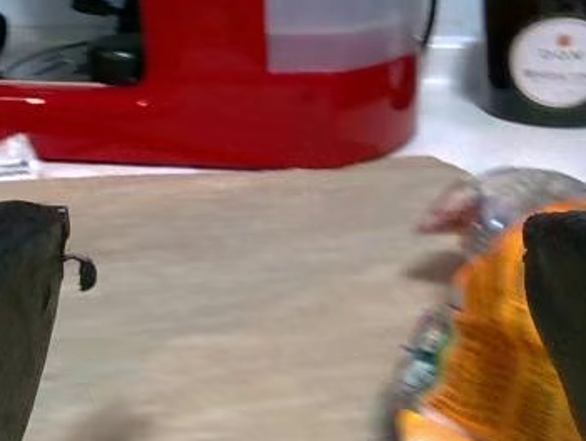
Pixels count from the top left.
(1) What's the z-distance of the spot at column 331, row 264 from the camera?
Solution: Its depth is about 10.2 inches.
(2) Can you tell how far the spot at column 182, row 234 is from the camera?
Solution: Approximately 11.3 inches.
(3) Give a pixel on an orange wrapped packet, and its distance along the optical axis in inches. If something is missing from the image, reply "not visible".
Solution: column 513, row 385, 5.4 inches
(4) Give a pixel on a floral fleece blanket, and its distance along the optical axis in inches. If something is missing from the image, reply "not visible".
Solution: not visible
